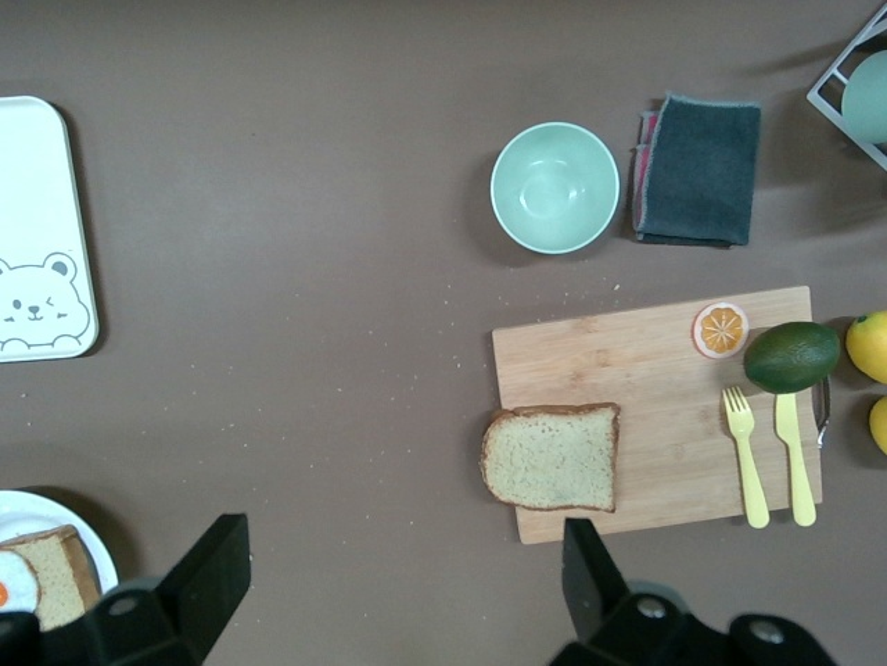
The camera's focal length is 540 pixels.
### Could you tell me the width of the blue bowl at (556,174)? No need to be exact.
5 in

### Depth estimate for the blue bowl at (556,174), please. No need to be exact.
21 in

